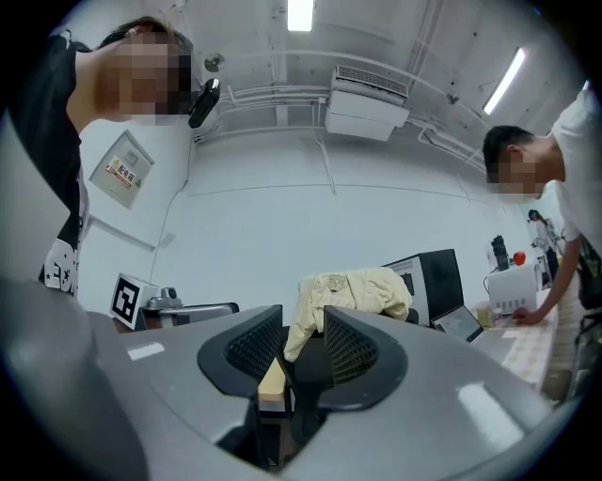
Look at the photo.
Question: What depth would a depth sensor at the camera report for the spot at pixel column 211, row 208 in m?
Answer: ~1.29 m

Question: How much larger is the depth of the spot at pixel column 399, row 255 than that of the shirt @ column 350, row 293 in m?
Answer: ~0.84 m

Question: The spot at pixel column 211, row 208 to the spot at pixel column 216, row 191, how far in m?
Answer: ~0.21 m

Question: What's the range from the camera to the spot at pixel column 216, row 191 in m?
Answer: ~1.36 m

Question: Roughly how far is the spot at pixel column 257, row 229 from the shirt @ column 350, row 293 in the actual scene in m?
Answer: ~1.05 m

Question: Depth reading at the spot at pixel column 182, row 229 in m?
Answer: ~1.20 m

